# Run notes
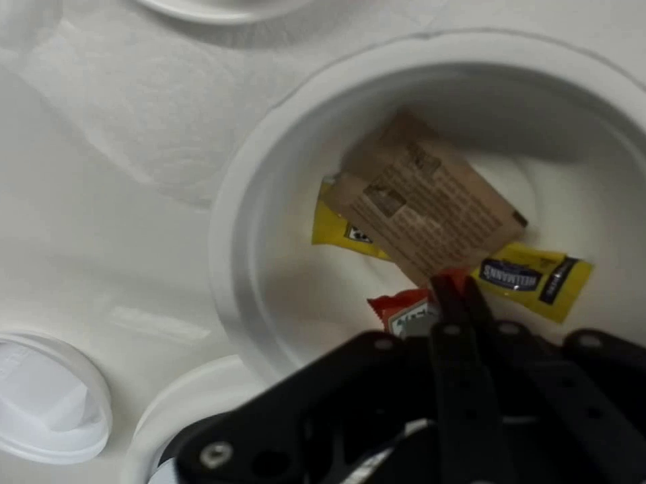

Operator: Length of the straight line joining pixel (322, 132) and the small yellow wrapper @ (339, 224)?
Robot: About 4.8cm.
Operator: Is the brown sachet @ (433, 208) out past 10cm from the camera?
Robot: Yes.
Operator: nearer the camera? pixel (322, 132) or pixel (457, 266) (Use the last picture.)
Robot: Pixel (322, 132).
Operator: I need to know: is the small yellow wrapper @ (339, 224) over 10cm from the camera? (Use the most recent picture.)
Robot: Yes.
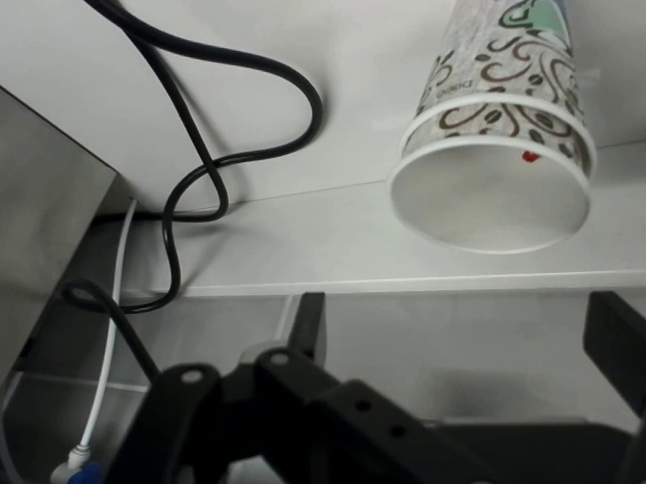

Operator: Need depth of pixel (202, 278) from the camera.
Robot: About 51.5cm.
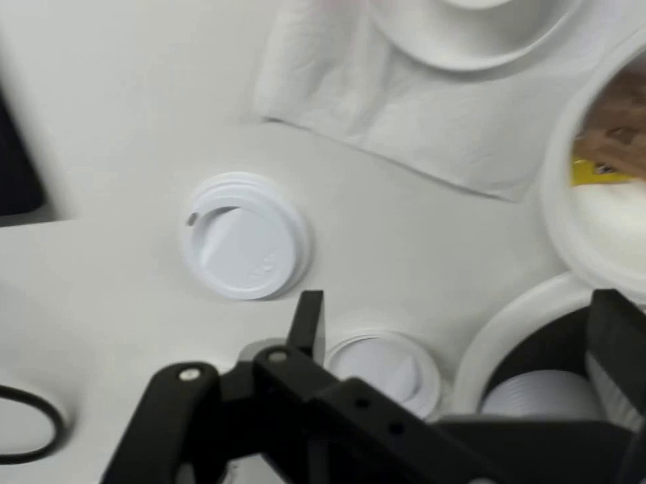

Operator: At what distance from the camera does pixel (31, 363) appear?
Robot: About 42.5cm.
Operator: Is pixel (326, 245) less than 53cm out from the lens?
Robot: Yes.
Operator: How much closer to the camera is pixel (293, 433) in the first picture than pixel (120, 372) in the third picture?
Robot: 32.3cm.
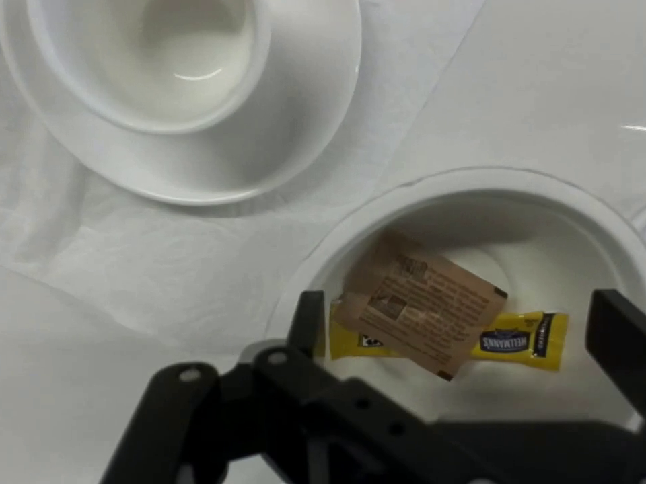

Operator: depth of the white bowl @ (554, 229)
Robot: About 19.2cm.
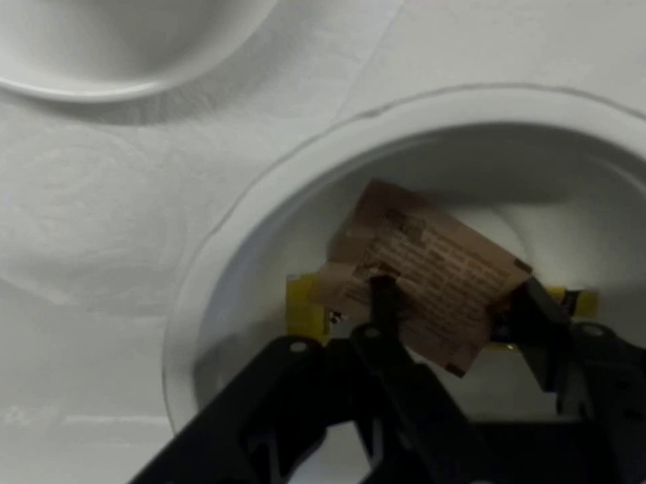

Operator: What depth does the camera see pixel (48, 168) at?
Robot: About 15.4cm.
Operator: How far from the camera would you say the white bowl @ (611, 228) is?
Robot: About 14.7cm.
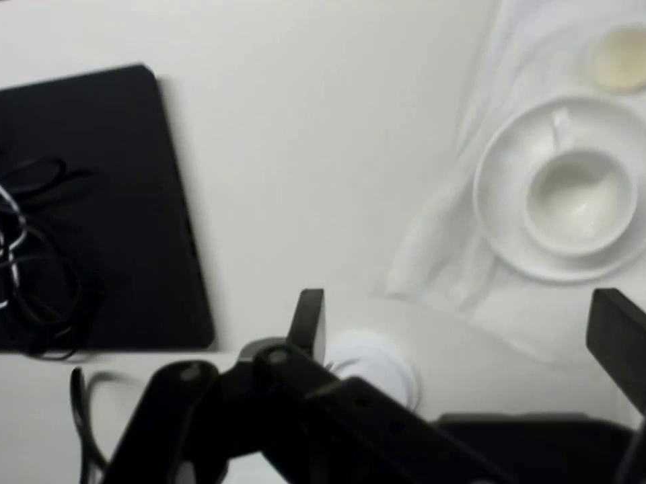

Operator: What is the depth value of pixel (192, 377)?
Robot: About 10.8cm.
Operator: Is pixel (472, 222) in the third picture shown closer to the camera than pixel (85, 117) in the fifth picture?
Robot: No.
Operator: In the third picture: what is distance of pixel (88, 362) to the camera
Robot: About 41.6cm.
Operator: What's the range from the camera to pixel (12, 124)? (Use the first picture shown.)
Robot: About 21.3cm.
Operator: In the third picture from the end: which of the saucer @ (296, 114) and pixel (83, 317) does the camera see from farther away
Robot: Pixel (83, 317).
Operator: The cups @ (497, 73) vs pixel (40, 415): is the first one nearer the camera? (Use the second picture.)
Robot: Yes.
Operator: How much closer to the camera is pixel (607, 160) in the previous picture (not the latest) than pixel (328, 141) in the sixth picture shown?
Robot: 23.8cm.
